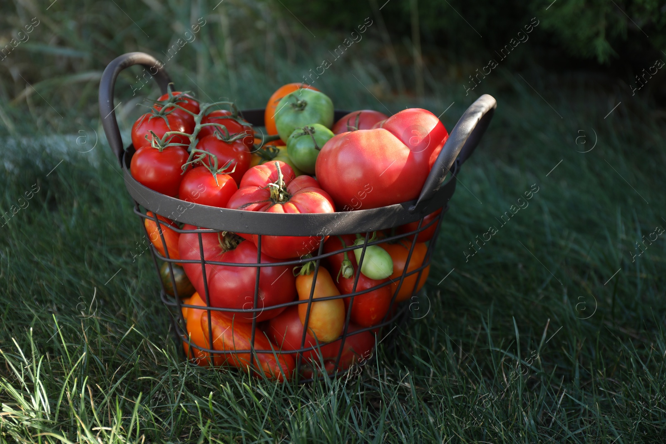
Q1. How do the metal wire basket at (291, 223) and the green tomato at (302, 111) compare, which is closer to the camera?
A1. the metal wire basket

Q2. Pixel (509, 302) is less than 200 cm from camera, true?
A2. yes

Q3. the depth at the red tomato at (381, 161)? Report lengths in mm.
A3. 622 mm

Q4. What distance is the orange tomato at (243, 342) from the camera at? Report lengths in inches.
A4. 26.2 in

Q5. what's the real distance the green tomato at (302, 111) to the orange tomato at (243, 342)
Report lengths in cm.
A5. 23.4 cm

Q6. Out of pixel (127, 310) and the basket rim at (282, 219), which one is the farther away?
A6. pixel (127, 310)

